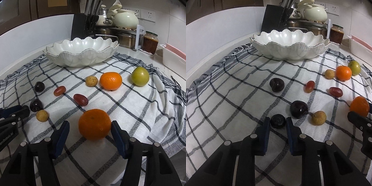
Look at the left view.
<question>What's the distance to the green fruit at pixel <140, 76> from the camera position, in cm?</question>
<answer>Close to 17.6 centimetres.</answer>
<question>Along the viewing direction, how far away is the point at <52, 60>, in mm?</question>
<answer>Its depth is about 236 millimetres.</answer>
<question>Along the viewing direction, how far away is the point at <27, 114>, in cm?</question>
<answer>I'd say 14.0 centimetres.</answer>
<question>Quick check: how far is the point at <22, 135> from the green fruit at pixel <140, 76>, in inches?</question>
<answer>I'd say 10.7 inches.</answer>
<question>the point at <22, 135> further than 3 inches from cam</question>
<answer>yes</answer>
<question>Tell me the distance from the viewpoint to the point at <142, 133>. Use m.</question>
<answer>Close to 0.115 metres.</answer>
